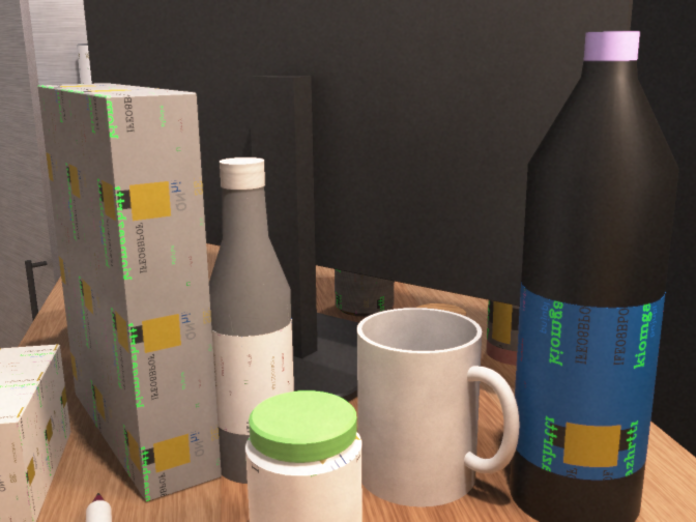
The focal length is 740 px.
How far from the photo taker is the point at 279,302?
1.675 feet

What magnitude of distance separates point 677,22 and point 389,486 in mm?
711

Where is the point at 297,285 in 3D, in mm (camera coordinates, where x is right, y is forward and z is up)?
(-48, 710, -23)

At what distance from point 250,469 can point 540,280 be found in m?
0.208

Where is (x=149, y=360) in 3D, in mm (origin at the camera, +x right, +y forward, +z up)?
(-133, 493, -67)

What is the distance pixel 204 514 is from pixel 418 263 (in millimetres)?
278

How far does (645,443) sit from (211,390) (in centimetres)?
29.4

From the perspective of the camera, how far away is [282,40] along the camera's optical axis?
2.252 ft

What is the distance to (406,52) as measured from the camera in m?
0.612

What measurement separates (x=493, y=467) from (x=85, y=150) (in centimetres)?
35.0

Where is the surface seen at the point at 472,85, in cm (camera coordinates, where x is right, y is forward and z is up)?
(9.9, 58.4, 13.9)

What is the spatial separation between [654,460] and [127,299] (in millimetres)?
406

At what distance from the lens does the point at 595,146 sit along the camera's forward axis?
42.1cm

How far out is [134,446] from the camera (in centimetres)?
51.9

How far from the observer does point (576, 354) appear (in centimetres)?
44.7

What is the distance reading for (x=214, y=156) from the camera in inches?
30.48

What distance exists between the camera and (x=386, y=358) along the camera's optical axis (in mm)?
486

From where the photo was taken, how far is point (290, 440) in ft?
1.333
